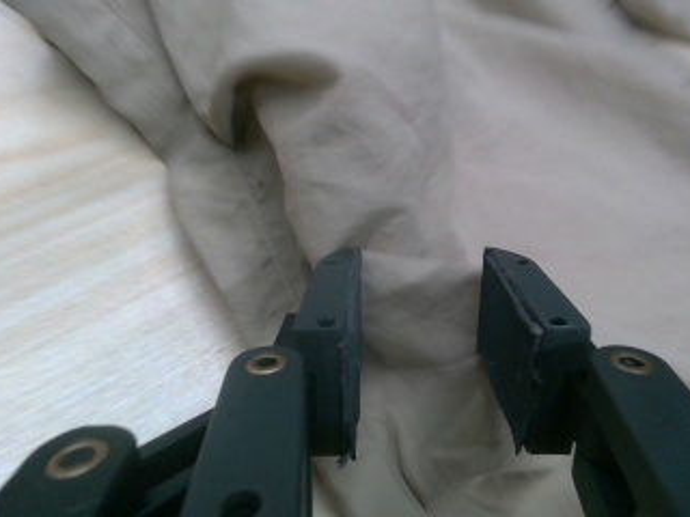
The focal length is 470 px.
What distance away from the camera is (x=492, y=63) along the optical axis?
0.690 feet

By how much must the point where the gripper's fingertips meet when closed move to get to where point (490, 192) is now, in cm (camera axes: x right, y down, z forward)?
(3.8, -3.3, 6.3)

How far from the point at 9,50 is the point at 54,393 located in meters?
0.109

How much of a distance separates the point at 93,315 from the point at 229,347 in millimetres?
34

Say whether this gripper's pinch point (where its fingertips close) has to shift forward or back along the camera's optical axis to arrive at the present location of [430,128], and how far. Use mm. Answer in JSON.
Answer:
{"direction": "forward", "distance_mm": 31}

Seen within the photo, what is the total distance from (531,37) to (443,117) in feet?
0.329

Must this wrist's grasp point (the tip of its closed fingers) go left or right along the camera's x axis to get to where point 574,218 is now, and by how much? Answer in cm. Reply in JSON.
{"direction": "right", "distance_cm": 7.4}

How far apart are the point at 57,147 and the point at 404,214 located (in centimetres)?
10.1

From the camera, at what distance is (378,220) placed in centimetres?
11.2

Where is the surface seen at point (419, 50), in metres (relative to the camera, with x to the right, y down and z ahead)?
(0.024, -0.068, 0.151)

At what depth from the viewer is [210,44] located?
4.81 inches

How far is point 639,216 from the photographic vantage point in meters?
0.191

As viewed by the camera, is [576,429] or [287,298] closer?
[576,429]

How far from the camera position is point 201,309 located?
12.4 centimetres

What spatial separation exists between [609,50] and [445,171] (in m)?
0.152

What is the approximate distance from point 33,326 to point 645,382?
0.414 ft

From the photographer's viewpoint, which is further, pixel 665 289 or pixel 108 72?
pixel 665 289

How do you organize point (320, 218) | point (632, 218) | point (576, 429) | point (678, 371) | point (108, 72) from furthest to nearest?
point (632, 218)
point (678, 371)
point (108, 72)
point (320, 218)
point (576, 429)

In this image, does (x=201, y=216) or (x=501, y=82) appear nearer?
(x=201, y=216)

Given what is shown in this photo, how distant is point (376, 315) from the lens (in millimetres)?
108

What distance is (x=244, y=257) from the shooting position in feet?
0.376

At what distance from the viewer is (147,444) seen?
0.064 meters

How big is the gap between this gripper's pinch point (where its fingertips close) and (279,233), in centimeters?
3.9

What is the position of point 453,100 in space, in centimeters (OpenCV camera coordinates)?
(4.5, -6.6, 19.2)

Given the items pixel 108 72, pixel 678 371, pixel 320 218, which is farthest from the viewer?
pixel 678 371

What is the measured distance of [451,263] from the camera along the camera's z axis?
0.390 ft

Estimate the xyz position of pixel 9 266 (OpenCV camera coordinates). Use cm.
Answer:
(-8.2, 0.2, 11.9)
